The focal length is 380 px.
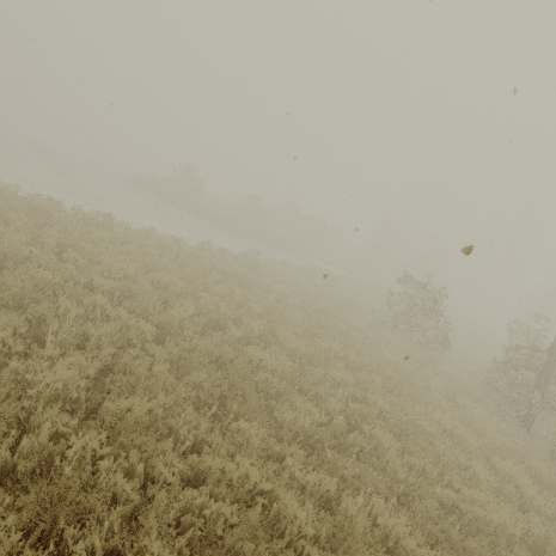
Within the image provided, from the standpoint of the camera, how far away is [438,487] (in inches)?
267

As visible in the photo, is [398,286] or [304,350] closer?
[304,350]

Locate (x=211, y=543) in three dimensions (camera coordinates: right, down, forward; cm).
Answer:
(-77, 300, 436)

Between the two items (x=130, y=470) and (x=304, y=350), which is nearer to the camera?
(x=130, y=470)

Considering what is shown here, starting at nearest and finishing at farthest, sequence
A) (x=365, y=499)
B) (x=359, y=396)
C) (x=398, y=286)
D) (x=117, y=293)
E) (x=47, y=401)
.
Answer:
(x=47, y=401)
(x=365, y=499)
(x=117, y=293)
(x=359, y=396)
(x=398, y=286)

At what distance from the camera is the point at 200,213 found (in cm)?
2627

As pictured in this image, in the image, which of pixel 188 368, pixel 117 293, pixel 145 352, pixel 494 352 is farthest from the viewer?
pixel 494 352

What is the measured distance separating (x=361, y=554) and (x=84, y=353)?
4.63 m

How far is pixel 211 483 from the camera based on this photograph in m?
4.70

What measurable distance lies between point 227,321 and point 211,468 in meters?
4.27

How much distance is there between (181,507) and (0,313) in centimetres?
417

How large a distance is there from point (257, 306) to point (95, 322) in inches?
200

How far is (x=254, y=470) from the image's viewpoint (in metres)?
5.31

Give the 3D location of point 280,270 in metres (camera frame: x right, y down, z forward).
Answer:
(0.06, -0.37, 19.27)

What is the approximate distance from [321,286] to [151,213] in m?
10.2

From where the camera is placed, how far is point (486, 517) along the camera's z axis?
21.3 ft

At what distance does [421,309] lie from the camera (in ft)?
54.2

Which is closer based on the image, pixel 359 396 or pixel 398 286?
pixel 359 396

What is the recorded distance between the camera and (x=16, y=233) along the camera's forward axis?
28.1 ft

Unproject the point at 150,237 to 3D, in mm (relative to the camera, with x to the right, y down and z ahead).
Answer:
(-4773, -1511, 13804)

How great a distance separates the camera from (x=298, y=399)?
7207 mm

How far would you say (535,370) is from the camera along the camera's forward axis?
1280cm
